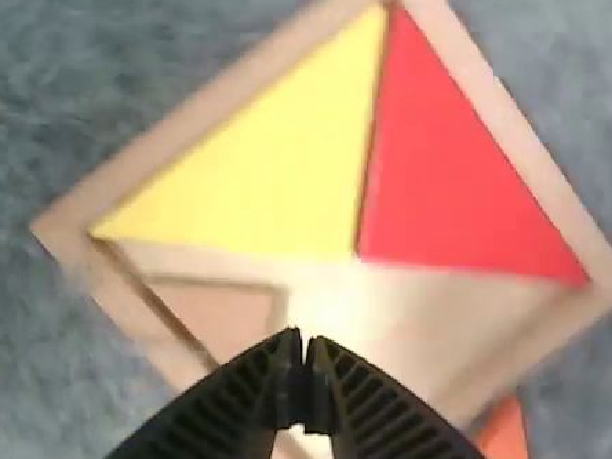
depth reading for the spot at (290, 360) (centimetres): 12
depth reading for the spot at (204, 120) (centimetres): 17
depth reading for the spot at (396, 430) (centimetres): 10
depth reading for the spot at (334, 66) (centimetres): 17
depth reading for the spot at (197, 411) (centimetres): 10
